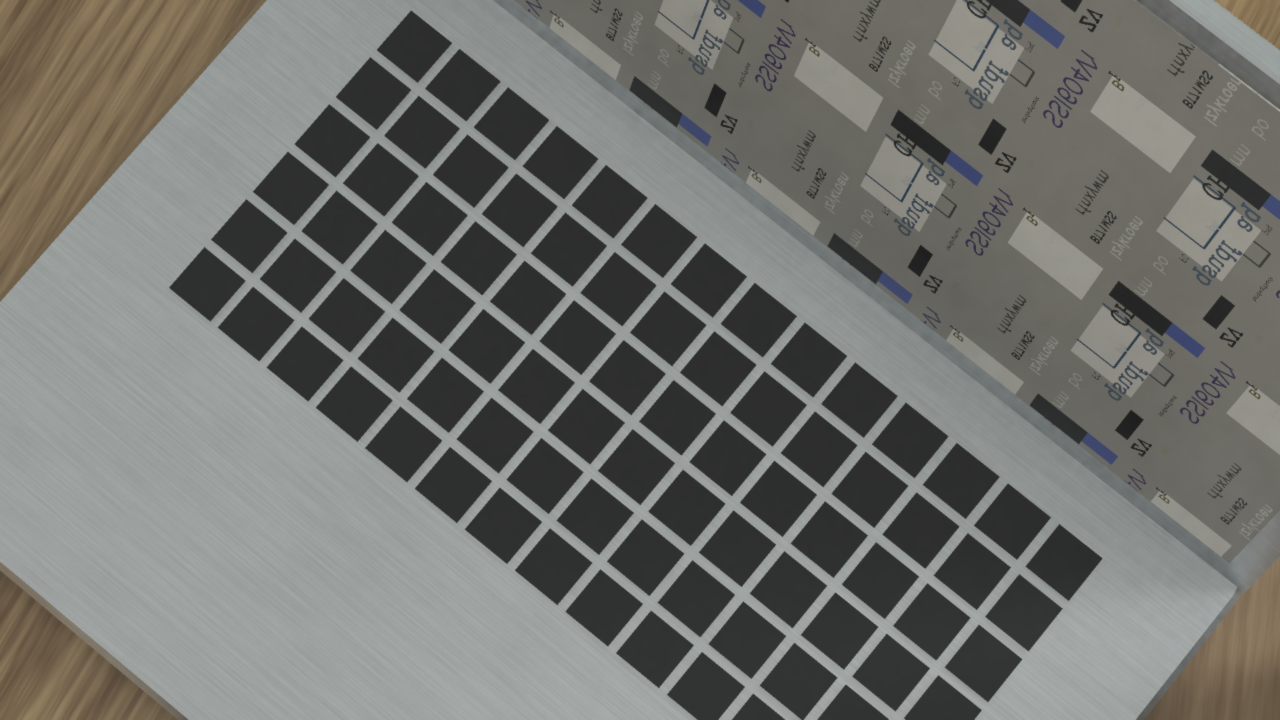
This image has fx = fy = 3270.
Query: Guess how far the point at (1102,421) is from the lens. Answer in a sentence.
Result: From the viewpoint of this photo, the point at (1102,421) is 36.6 in away.
Query: Distance, the laptop at pixel (664,363) to the point at (294,27)? Answer in a sentence.
Result: Measured point to point, the laptop at pixel (664,363) and the point at (294,27) are 6.0 in apart.
Query: Estimate how far from the lens the laptop at pixel (664,363) is. Answer in a sentence.
Result: The laptop at pixel (664,363) lies at roughly 37.9 in from the camera.
Query: Depth reading at the point at (1044,431)? Answer in a sentence.
Result: In camera coordinates, the point at (1044,431) has a depth of 37.7 in.
Query: Of the two, the point at (972,234) and the point at (1236,3), which is closest to the camera? Answer in a sentence.
Result: Of the point at (972,234) and the point at (1236,3), the one in front from the camera's view is the point at (972,234).
Query: How distant is the point at (438,110) from the point at (1044,431)? Answer in a sentence.
Result: distance from the point at (1044,431) to the point at (438,110) is roughly 8.0 in
